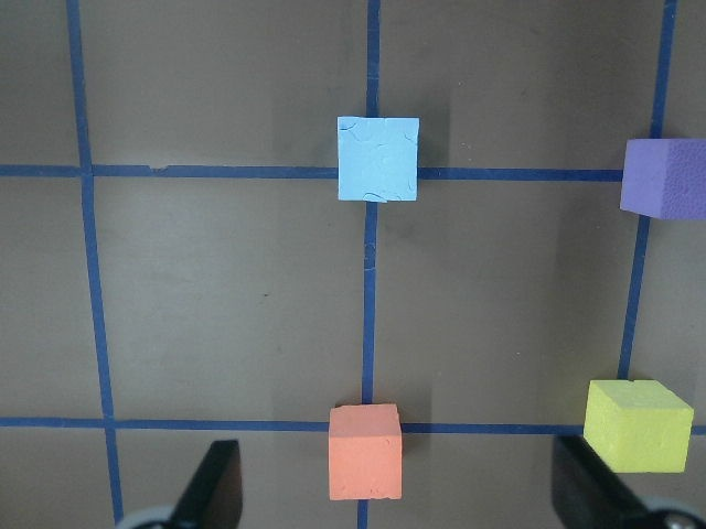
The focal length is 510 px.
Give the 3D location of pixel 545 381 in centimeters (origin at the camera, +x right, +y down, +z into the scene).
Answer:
(17.7, 10.9, 47.7)

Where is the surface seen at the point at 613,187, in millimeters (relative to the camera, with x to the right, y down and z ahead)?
(221, -66, 438)

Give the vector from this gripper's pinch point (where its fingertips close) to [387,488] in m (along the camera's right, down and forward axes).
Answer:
(0.016, 0.132, 0.272)

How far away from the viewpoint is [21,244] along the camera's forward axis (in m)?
0.452

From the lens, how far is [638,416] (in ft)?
1.375

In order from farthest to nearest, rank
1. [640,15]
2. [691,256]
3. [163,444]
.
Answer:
[163,444], [691,256], [640,15]

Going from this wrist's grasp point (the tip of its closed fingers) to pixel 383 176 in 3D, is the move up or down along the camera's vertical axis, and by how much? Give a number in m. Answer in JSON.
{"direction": "up", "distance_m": 0.122}

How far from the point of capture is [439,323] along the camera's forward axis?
46.5 cm

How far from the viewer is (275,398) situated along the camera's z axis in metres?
0.482

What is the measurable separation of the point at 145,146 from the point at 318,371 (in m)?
0.250

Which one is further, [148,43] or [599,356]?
[599,356]

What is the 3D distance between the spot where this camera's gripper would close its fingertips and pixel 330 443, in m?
0.281

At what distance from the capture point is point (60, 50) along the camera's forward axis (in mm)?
418

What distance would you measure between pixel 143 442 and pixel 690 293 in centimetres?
52.4

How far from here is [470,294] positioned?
1.506 feet

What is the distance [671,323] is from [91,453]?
21.99 inches

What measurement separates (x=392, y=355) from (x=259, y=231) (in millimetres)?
164

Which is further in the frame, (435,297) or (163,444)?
(163,444)

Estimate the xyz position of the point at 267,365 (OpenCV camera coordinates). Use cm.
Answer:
(-8.1, 9.3, 47.5)

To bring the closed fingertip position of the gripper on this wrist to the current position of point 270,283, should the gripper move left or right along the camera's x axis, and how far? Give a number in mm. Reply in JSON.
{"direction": "left", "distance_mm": 87}

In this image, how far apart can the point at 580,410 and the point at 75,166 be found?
0.505m

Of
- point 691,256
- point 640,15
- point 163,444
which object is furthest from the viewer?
point 163,444

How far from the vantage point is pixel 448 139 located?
43.1 cm

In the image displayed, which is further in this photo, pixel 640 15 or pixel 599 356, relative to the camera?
pixel 599 356

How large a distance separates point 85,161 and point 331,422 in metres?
0.309

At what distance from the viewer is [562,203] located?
44.1 centimetres

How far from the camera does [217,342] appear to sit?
0.470 m
